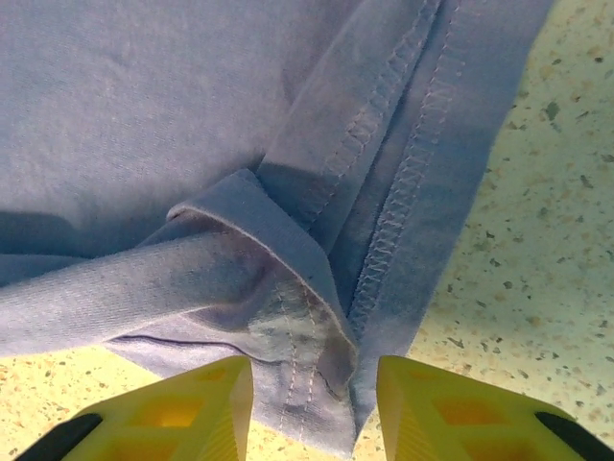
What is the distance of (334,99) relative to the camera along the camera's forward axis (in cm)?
9.8

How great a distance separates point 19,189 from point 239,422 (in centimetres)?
9.7

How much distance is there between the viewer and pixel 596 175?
96 millimetres

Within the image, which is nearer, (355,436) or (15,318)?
(15,318)

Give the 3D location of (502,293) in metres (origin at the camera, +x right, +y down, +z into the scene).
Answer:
(0.055, 0.017, 0.107)

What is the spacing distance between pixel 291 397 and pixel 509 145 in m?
0.092

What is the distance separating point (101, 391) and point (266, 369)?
0.228 ft

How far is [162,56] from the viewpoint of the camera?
99 millimetres

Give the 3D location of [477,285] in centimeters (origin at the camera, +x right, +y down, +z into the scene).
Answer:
(4.8, 1.5, 10.7)

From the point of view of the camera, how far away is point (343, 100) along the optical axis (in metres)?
0.097

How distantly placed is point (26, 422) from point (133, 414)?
4.50 inches

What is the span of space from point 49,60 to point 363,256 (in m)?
0.103

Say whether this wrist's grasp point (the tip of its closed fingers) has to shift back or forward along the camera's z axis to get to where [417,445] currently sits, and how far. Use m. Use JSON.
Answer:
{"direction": "back", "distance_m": 0.032}

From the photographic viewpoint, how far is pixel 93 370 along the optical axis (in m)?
0.131

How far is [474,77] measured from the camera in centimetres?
9.4

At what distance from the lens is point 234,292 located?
0.095 m

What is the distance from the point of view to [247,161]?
0.342 ft

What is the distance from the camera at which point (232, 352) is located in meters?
0.107

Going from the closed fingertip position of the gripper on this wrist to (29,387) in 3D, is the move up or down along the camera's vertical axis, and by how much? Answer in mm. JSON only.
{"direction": "down", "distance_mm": 22}

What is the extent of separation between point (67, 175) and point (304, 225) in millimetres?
73

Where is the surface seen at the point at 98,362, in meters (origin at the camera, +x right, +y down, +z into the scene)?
(-0.073, 0.045, 0.130)

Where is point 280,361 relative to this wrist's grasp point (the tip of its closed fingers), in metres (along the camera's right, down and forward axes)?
(-0.009, 0.001, 0.013)

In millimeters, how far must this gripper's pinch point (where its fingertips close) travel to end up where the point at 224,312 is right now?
28
